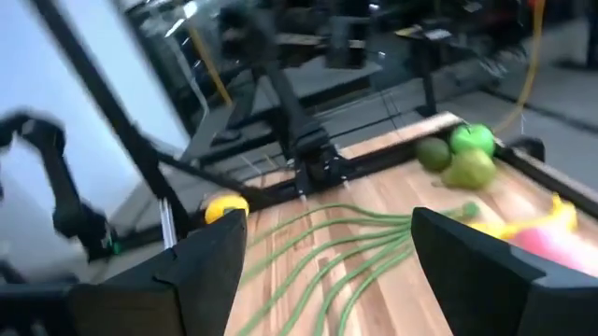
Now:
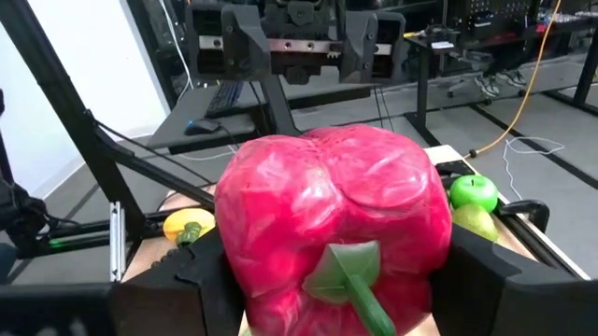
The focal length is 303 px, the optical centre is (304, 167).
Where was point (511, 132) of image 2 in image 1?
[525, 105]
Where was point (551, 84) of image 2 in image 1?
[561, 55]
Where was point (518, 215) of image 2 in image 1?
[515, 151]
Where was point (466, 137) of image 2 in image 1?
[480, 118]
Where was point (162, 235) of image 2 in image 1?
[203, 224]
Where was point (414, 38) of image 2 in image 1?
[408, 33]
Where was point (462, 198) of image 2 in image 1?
[460, 145]
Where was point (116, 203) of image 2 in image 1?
[164, 200]
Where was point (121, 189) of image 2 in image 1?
[166, 189]
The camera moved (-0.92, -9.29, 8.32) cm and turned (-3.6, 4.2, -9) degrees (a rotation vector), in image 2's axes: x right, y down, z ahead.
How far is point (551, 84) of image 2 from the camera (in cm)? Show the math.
Same point in image 1: (561, 55)
Lens distortion: small
Without the rotation = (561, 55) rotated by (3.6, -4.2, 9) degrees = (545, 79)
Shift in x = 545 - 551 = -6 px, too small to triangulate
Estimated depth ≈ 315.1 cm
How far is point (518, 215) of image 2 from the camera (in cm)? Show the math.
Same point in image 1: (515, 151)
Lens distortion: small
Without the rotation = (515, 151) rotated by (3.6, -4.2, 9) degrees = (485, 163)
Shift in y = 163 - 215 = -52 px
Pixels from centre = 163 - 167 = -4 px
Depth = (focal length · move down - pixels from centre · move ahead) / shift = (303 · (-9.29) - (-4) · 8.32) / (-52) = (-2814.87 - (-33.28)) / (-52) = -2781.59 / (-52) = 53.5 cm
